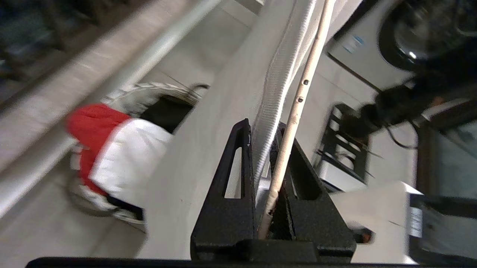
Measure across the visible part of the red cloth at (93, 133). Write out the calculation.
Real span: about 18.3 cm
Edges: (80, 177), (103, 104)
Span in pixels = sqrt((103 - 80)^2 + (177 - 104)^2) = 77 px
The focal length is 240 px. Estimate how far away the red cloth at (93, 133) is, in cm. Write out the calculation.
Depth = focal length * real span / span in pixels = 240 * 18.3 / 77 = 57.0 cm
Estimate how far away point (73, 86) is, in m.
0.68
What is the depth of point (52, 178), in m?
0.78
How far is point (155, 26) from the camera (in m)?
0.86
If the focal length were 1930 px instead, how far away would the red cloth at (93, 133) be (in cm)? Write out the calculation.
Depth = focal length * real span / span in pixels = 1930 * 18.3 / 77 = 458.7 cm
